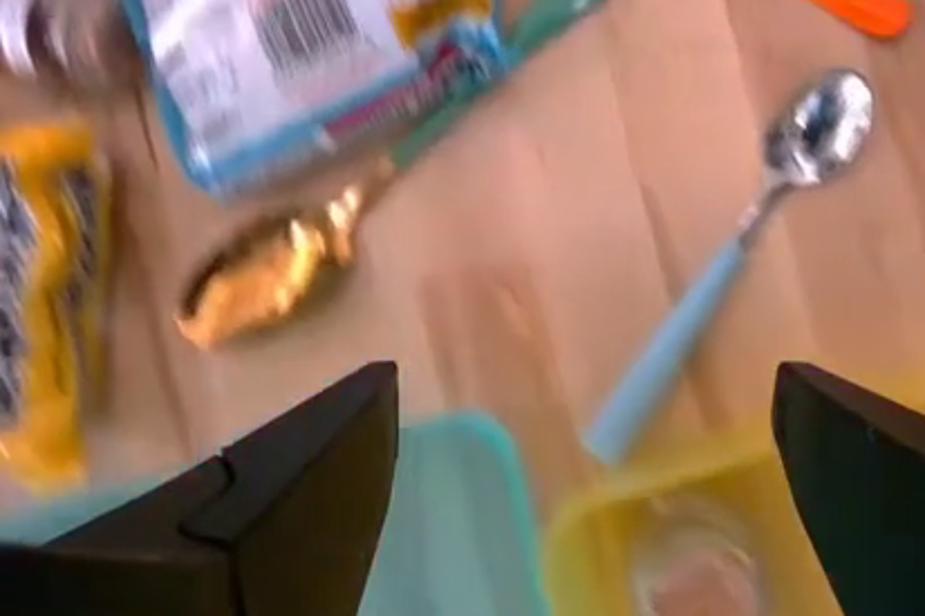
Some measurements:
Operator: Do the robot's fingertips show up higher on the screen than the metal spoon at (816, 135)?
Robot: No
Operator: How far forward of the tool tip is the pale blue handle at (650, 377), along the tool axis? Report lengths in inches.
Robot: 5.1 inches
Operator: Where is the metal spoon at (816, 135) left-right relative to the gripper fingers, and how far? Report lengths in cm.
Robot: 9.0 centimetres to the right
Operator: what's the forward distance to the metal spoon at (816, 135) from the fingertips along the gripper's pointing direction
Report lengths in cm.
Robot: 15.6 centimetres
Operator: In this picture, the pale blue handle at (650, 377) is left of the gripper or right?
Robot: Right
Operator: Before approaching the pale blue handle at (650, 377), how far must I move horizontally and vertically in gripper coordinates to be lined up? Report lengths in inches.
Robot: 1.3 inches to the right; 2.7 inches down
